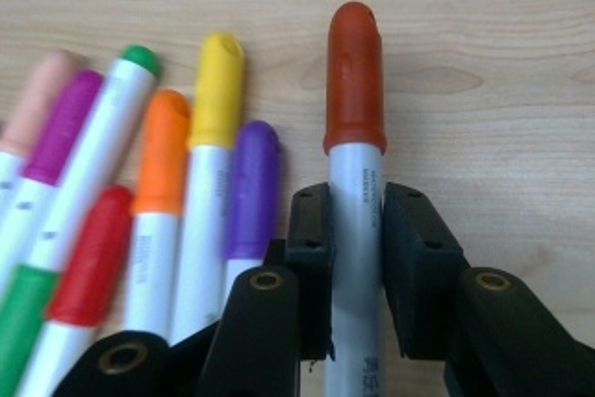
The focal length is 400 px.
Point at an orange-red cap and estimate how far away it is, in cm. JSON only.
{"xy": [353, 97], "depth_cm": 9.8}
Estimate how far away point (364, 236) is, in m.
0.093
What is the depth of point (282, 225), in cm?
13.4
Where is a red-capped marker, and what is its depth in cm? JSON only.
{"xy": [86, 286], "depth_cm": 12.8}
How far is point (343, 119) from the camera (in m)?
0.097
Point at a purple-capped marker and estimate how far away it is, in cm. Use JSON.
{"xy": [258, 151], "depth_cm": 12.9}
